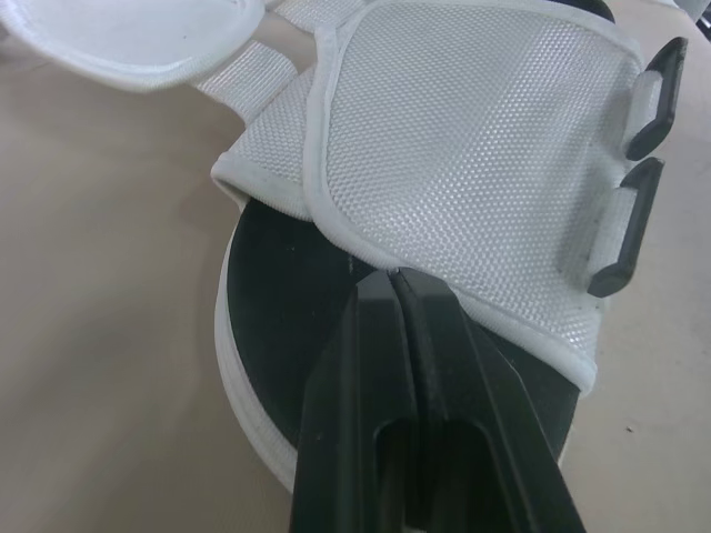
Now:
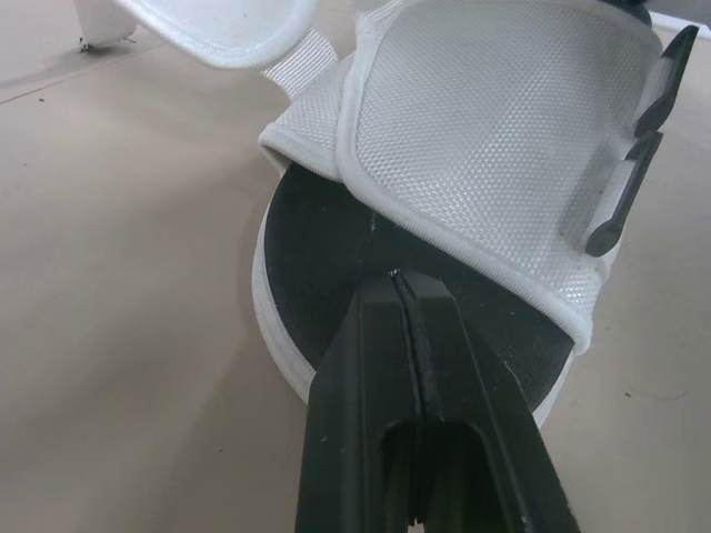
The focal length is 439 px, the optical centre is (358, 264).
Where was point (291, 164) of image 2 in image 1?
[252, 201]
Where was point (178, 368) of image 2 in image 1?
[146, 445]
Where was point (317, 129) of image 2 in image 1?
[280, 157]
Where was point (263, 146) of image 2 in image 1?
[218, 179]
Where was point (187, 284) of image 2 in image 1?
[149, 341]
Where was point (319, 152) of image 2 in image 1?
[285, 184]
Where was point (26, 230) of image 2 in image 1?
out of view
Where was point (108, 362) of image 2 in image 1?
[63, 447]
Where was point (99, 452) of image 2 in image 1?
out of view
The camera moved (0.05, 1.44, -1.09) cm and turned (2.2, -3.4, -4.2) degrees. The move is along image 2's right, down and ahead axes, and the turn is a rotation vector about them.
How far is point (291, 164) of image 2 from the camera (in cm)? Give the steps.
In image 1: (252, 201)
Lens distortion: small
Without the rotation = (252, 201) rotated by (-2.2, 3.4, 4.2) degrees = (284, 212)
Disparity in y = 212 - 164 = 48 px
Pixels from centre = 212 - 264 = -52 px
Depth = (focal length × move down - pixels from centre × move ahead) / disparity = (439 × 1.44 - (-52) × (-1.09)) / 48 = (632.16 - 56.68) / 48 = 575.48 / 48 = 12.0 cm
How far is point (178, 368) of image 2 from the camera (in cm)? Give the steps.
In image 1: (146, 445)
Lens distortion: small
Without the rotation = (146, 445) rotated by (-2.2, 3.4, 4.2) degrees = (161, 445)
Disparity in y = 445 - 368 = 77 px
Pixels from centre = 445 - 264 = 181 px
Depth = (focal length × move down - pixels from centre × move ahead) / disparity = (439 × 1.44 - 181 × (-1.09)) / 77 = (632.16 - (-197.29)) / 77 = 829.45 / 77 = 10.8 cm
